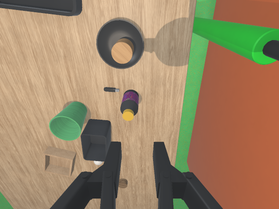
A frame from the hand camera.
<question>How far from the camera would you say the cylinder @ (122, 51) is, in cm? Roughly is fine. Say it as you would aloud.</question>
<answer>Thirty-nine centimetres.</answer>
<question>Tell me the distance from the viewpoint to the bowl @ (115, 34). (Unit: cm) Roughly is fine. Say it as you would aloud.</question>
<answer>Forty-three centimetres.</answer>
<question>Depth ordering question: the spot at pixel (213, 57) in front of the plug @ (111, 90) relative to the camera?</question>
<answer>No.</answer>
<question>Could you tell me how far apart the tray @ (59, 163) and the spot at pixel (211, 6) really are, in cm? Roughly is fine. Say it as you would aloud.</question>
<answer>One hundred twenty-seven centimetres.</answer>
